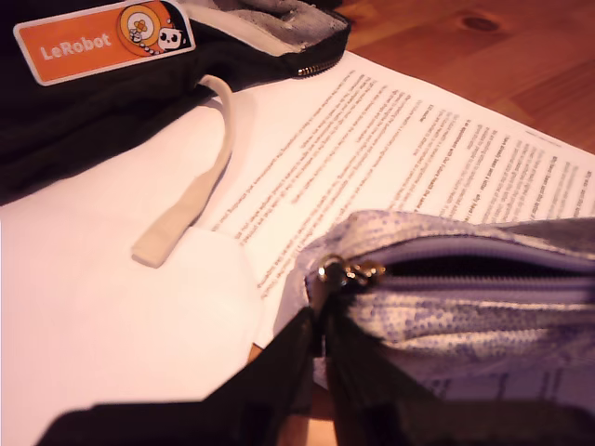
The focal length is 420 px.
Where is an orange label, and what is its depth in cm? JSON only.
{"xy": [72, 45], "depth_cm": 25.8}
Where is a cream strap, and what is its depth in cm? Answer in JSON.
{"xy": [152, 250], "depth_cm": 20.3}
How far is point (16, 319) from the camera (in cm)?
18.5
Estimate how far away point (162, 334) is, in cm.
18.5
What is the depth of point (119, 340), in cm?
18.2
